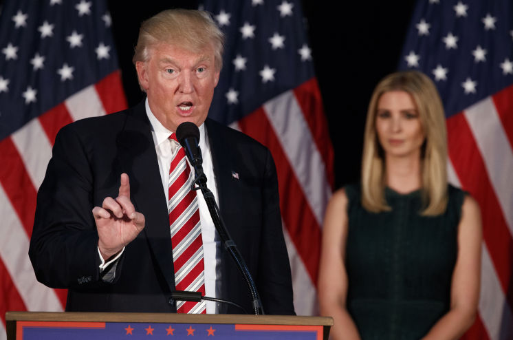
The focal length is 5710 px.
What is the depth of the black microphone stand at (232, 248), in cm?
1479.6
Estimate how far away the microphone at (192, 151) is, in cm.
1487.7
